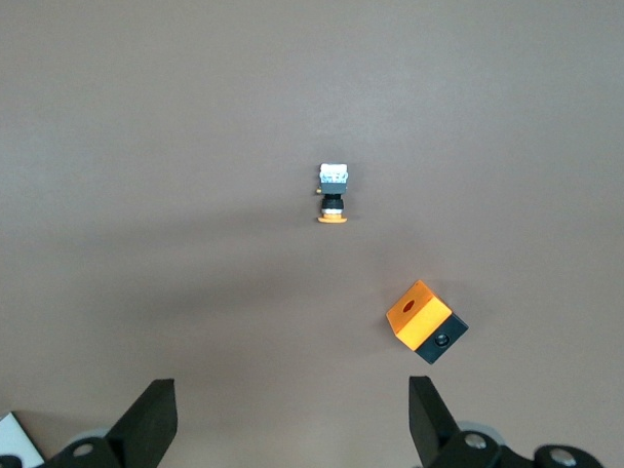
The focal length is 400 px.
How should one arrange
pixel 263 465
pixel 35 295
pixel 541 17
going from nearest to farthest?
pixel 541 17, pixel 35 295, pixel 263 465

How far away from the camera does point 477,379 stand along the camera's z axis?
23.43 inches

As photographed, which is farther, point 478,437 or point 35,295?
point 35,295

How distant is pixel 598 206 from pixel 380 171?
311 millimetres

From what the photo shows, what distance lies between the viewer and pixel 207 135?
0.530 metres

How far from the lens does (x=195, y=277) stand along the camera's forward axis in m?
0.568

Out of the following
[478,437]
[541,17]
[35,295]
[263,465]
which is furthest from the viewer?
[263,465]

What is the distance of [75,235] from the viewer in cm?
55.7

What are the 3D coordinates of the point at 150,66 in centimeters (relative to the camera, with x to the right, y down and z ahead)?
(-20.8, -21.6, 51.4)

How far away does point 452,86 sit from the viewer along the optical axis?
1.687 feet

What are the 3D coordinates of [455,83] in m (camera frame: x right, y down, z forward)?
(0.186, -0.196, 0.514)

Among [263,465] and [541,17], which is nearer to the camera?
[541,17]

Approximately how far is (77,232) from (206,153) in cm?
21.6

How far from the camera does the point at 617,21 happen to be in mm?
497

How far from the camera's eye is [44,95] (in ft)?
1.711

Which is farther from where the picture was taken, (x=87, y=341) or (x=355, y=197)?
(x=87, y=341)

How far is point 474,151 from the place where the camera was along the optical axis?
53.0 cm

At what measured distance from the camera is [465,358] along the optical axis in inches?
23.18

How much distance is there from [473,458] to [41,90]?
62.6 cm

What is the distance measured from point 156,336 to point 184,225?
6.86 inches

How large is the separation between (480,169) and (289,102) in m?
0.272

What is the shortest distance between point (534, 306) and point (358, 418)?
12.34 inches

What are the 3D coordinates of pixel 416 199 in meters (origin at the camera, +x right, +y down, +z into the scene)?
(0.143, -0.047, 0.543)
